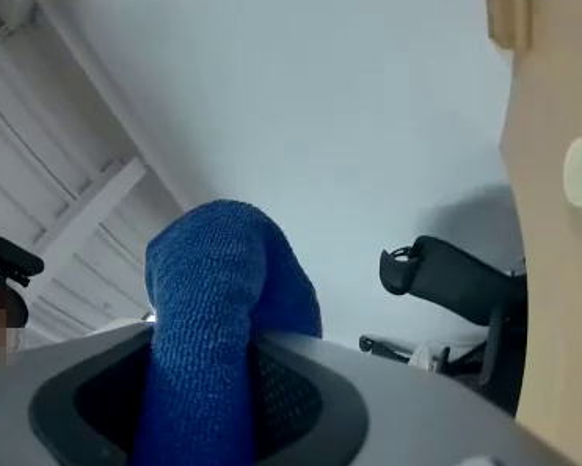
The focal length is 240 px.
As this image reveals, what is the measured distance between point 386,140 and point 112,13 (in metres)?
1.370

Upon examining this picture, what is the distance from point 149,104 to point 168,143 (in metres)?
0.295

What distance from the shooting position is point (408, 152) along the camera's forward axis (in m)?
0.931

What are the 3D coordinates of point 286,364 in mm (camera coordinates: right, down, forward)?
(0, 44, 77)

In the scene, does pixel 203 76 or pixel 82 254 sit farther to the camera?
pixel 82 254

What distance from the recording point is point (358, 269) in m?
1.740

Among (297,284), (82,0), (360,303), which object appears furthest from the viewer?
(360,303)

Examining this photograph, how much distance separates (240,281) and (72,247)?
1680mm

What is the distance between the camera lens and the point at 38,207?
39.64 inches

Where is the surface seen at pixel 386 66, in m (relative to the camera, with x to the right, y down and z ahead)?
(0.345, -0.514, 0.691)

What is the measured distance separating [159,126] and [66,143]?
0.766 m

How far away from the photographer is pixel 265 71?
0.805m

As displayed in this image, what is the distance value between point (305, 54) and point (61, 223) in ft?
5.682

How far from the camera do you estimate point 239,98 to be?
933 millimetres

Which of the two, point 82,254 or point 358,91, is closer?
point 358,91

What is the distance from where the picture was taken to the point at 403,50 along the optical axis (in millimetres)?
633

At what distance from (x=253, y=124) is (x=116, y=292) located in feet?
6.019

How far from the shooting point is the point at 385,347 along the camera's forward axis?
283.8cm

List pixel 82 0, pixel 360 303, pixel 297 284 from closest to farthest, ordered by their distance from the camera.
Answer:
pixel 297 284 < pixel 82 0 < pixel 360 303

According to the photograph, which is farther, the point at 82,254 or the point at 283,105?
the point at 82,254

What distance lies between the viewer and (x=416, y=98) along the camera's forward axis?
0.748 metres

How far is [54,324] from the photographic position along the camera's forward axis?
1188 millimetres

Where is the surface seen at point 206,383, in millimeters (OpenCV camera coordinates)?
(-25, 52, 71)
